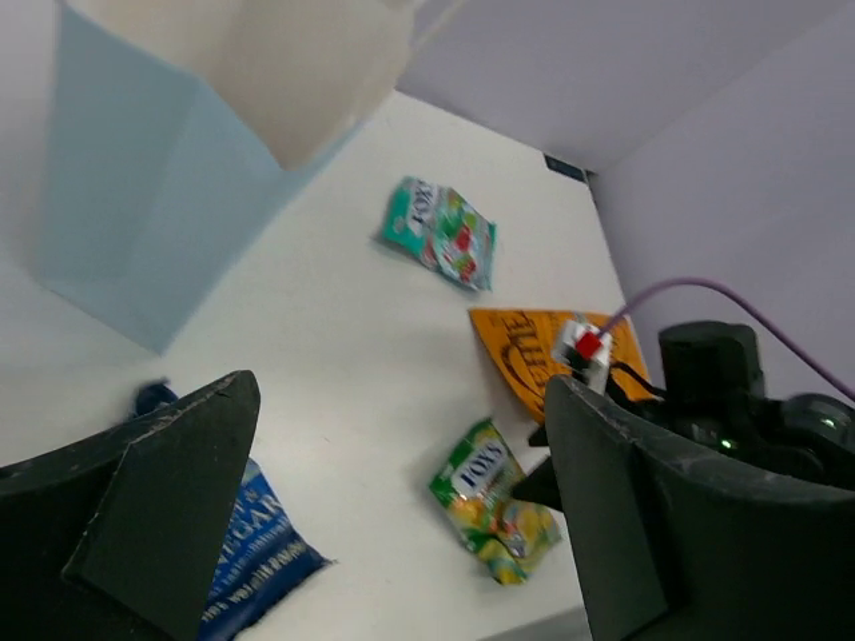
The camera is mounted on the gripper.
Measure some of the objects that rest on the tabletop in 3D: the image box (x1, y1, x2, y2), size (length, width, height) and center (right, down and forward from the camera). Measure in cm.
1. light blue box: [37, 5, 346, 353], [11.8, 2.1, 26.8], [-17.9, -4.4, 32.1] cm

